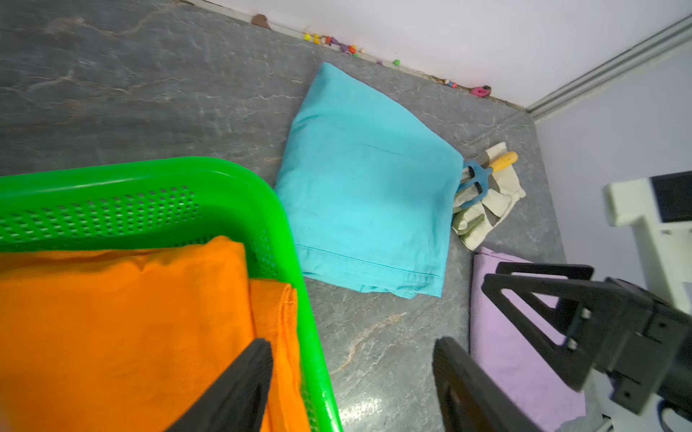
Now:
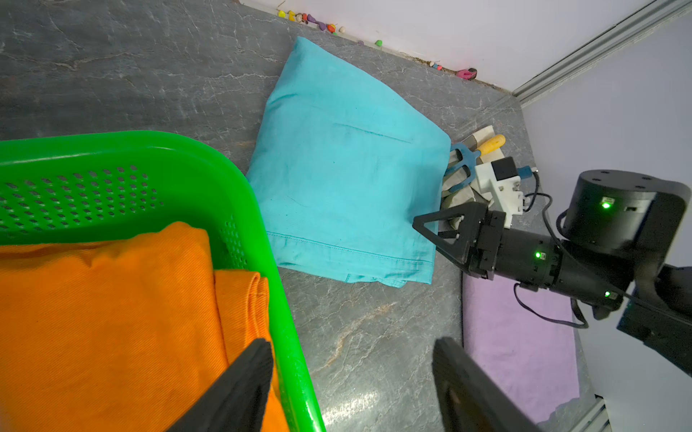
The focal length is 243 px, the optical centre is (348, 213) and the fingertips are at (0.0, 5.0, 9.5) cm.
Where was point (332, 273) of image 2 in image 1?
[349, 283]
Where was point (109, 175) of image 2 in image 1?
[163, 193]
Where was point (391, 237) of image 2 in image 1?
[403, 251]
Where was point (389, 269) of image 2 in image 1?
[401, 281]
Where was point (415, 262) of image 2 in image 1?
[425, 276]
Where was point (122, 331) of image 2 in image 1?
[168, 329]
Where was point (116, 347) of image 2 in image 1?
[163, 343]
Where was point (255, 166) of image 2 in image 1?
[282, 182]
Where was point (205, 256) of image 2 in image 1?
[243, 267]
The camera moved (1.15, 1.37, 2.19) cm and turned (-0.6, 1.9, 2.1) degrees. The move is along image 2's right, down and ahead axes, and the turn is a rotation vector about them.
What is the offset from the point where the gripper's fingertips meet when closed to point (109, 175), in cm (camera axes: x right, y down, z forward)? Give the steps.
Match in image 1: (163, 193)
Lens distortion: small
Without the rotation = (163, 193) rotated by (0.6, -1.9, -2.1) degrees = (149, 197)
Disparity in x = 149 - 109 = 40 px
Pixels from centre = 149 - 348 = -199 px
Depth = (focal length · move right - pixels from centre · move ahead) / disparity = (243 · 1.15 - (-199) · 2.19) / 40 = (279.45 - (-435.81)) / 40 = 715.26 / 40 = 17.9 cm
Right of the camera ≈ -17.7 cm
Down from the camera ≈ -2.6 cm
Offset = (right, down, depth) - fingertips = (-17.7, -2.6, 17.9) - (0.0, 5.0, 9.5) = (-17.7, -7.6, 8.4) cm
Between the fingers? no
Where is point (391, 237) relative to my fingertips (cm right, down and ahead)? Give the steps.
Match in image 1: (403, 251)
Lens distortion: small
Without the rotation = (403, 251) rotated by (0.6, -1.9, -2.1) degrees = (396, 246)
Disparity in y = 246 - 237 = 9 px, too small to triangulate
Estimated depth ≈ 32.8 cm
Right of the camera = (x - centre x) · depth / focal length = (391 - 348) · 32.8 / 243 = 5.8 cm
Down from the camera = (y - centre y) · depth / focal length = (237 - 213) · 32.8 / 243 = 3.2 cm
Offset = (right, down, depth) - fingertips = (5.8, 3.2, 32.8) - (0.0, 5.0, 9.5) = (5.8, -1.8, 23.3) cm
Between the fingers? no
